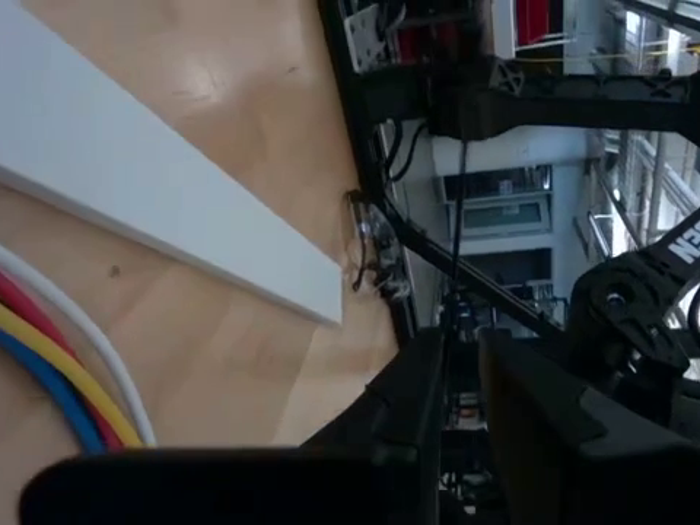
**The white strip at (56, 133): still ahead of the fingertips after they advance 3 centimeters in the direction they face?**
Yes.

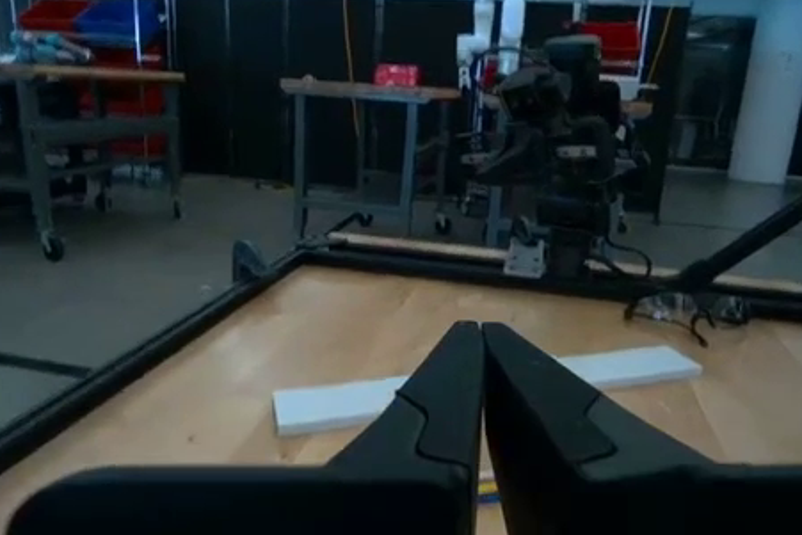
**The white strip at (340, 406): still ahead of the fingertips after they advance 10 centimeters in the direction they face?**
Yes.

